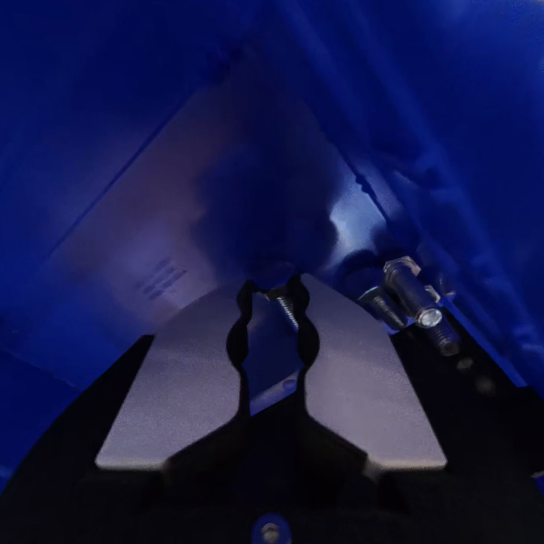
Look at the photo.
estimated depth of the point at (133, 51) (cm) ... 7.4
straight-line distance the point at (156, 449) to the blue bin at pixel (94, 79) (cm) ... 7.3
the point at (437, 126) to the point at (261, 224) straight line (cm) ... 9.9
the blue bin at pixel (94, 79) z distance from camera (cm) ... 7.0
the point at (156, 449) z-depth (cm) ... 6.2
